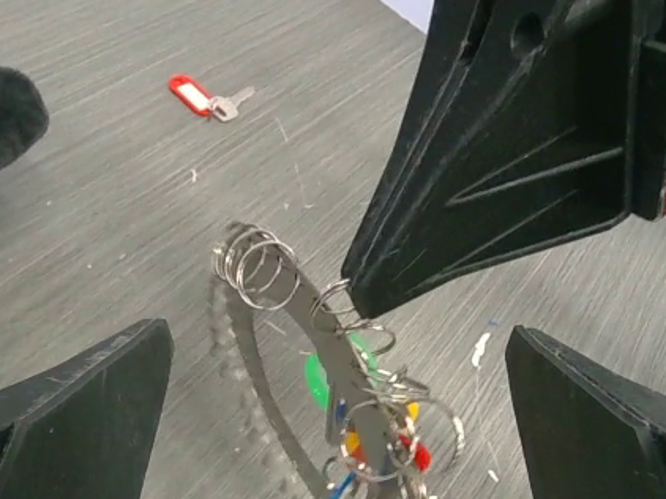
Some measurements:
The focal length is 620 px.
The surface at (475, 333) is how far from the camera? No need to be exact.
45 centimetres.
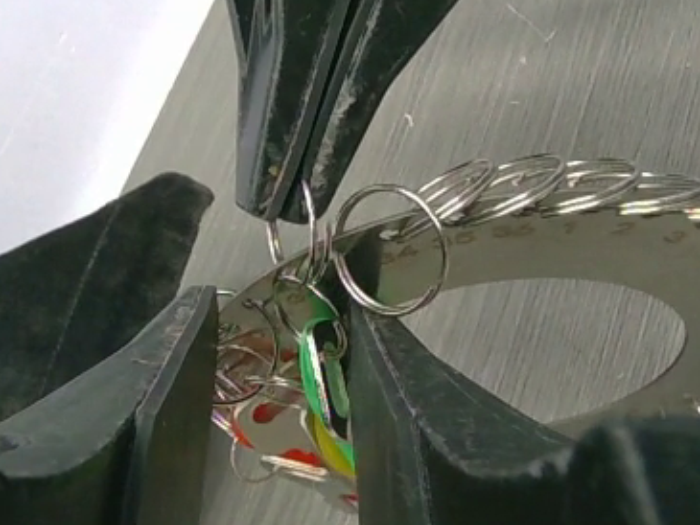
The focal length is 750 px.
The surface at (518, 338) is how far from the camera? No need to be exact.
33 centimetres.
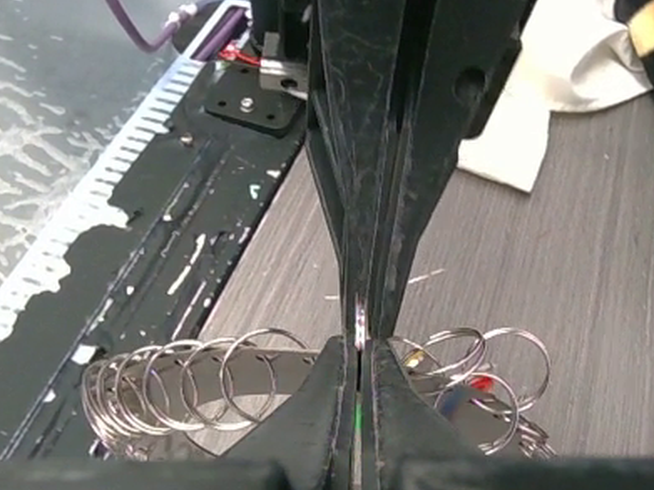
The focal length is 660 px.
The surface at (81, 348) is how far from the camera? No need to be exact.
40 centimetres.
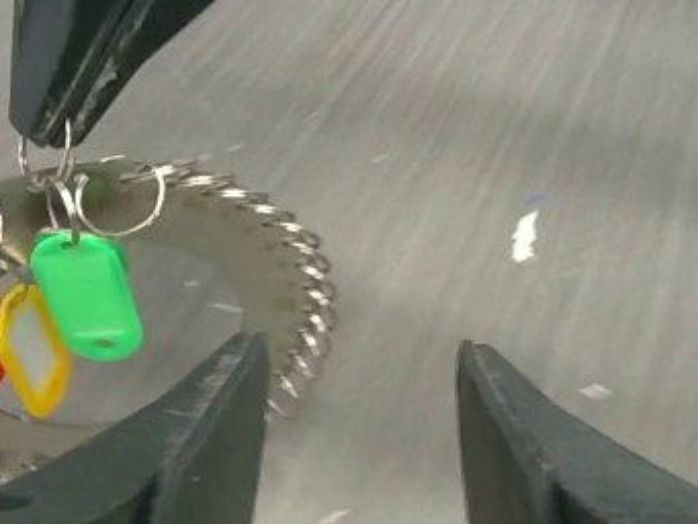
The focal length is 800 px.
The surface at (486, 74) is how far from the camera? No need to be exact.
49 centimetres.
